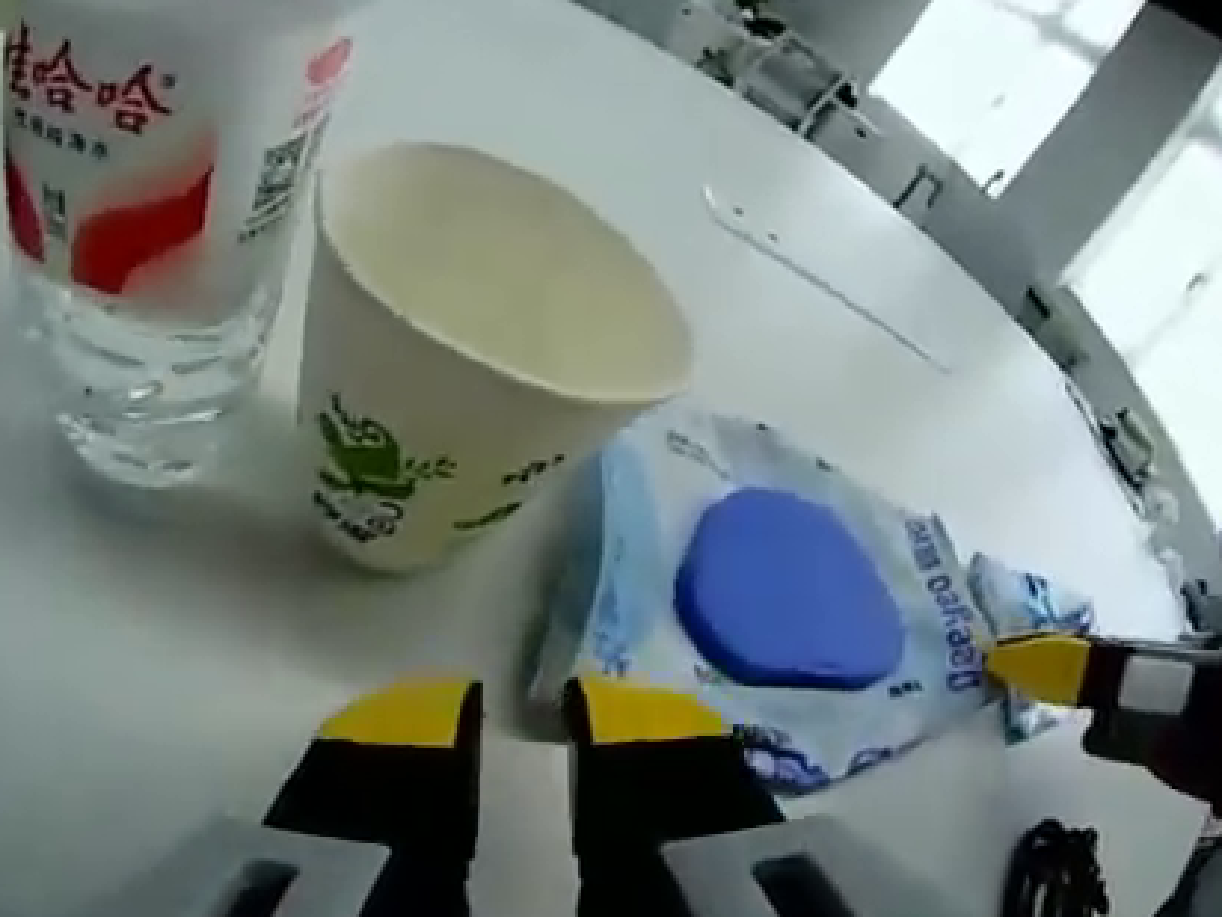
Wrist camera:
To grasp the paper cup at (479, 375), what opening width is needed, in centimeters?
7.5 cm
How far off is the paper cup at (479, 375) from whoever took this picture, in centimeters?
8.8 cm
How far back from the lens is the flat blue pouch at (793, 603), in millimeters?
185 mm
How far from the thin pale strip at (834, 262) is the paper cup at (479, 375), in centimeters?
50.9 cm
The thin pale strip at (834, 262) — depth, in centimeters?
49.5 cm
